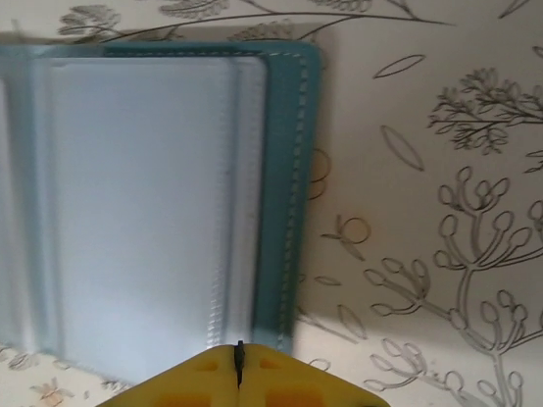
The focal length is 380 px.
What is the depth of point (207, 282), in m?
0.110
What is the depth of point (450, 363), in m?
0.098
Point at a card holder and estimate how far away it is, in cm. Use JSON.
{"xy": [100, 213], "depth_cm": 11.2}
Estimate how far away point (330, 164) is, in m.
0.097
